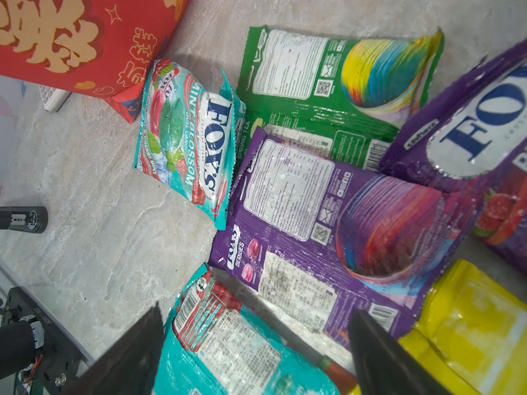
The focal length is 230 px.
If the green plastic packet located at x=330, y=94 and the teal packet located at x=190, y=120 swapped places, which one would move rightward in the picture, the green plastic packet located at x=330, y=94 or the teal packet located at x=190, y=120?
the teal packet

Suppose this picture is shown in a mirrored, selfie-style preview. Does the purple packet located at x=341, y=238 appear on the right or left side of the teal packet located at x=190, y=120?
left

